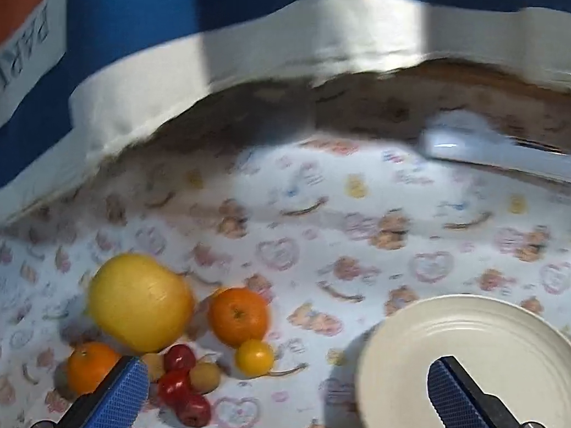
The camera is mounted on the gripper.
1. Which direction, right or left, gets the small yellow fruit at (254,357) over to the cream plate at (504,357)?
right
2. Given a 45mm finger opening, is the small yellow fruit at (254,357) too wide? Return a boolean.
false
